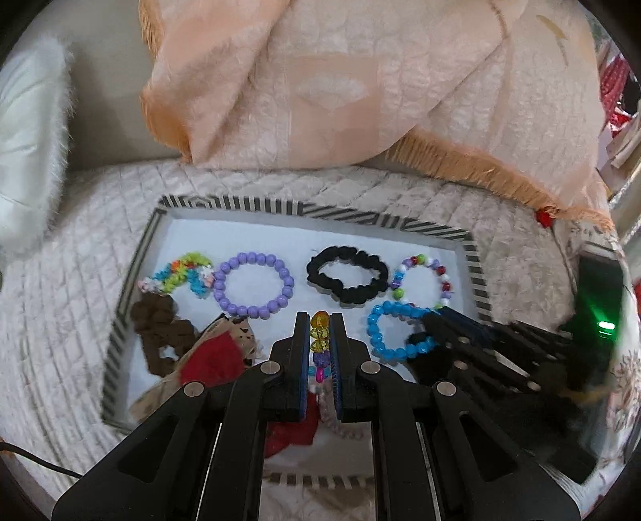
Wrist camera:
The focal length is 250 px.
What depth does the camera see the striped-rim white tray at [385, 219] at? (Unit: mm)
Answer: 226
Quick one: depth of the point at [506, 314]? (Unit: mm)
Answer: 225
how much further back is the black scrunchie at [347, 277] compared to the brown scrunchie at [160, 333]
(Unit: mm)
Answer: 59
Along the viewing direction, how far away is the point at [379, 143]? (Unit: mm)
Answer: 246
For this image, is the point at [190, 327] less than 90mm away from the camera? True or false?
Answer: False.
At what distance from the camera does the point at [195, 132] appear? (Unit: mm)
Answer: 249
